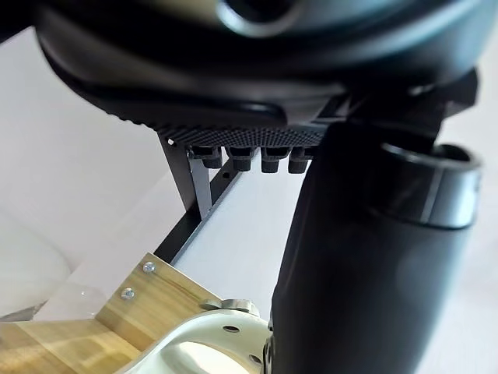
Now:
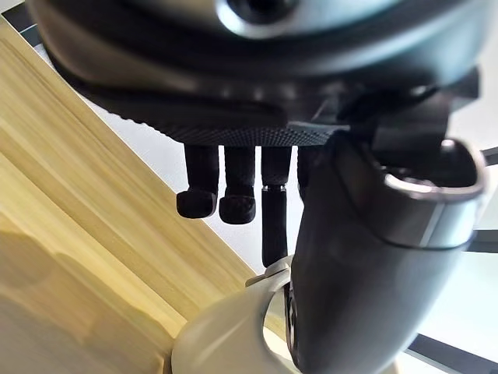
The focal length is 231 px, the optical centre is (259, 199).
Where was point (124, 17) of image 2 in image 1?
on the gripper
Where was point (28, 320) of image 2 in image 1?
out of view
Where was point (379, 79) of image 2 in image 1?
on the gripper
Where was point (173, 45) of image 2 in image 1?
on the gripper
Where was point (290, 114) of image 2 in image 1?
on the gripper
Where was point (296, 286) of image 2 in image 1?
on the gripper
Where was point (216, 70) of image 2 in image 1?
on the gripper
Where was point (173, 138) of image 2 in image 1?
on the gripper
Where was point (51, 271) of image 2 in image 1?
out of view
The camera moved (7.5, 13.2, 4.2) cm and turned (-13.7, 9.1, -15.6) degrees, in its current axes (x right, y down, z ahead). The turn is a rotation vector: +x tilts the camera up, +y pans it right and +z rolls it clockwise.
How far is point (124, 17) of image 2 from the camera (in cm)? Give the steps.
In image 1: it moves with the camera, so can't triangulate
Depth ≈ 4.0 cm
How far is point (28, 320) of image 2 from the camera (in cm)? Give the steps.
In image 1: out of view, so can't triangulate
Depth ≈ 9.0 cm
